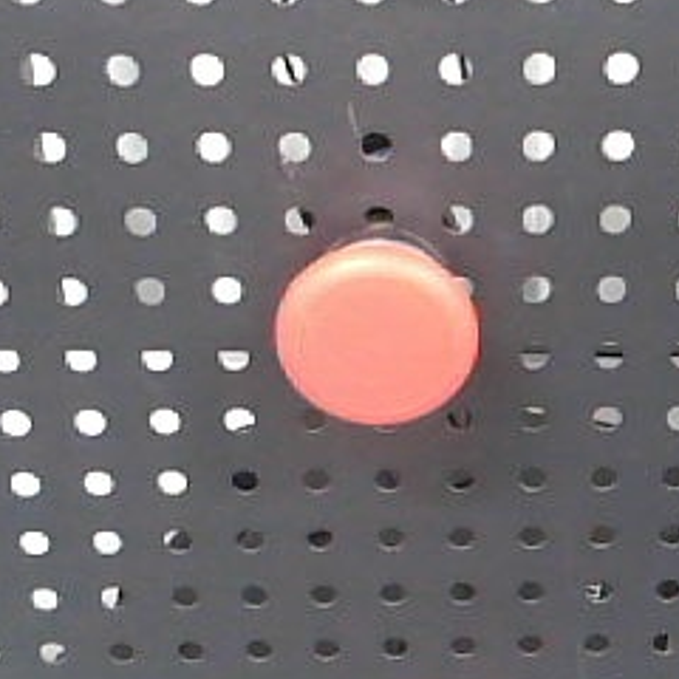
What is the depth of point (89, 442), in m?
0.30
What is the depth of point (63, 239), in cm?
27.9
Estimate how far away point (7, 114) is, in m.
0.27
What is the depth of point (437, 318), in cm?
26.2
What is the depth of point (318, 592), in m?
0.32
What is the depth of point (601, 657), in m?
0.33
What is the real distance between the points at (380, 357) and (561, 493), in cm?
6.4
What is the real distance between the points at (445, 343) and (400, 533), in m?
0.07
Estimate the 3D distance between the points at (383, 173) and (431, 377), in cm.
4.1
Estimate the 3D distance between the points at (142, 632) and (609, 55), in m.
0.17
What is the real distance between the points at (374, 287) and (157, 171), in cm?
5.1
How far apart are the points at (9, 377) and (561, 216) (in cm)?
12.1
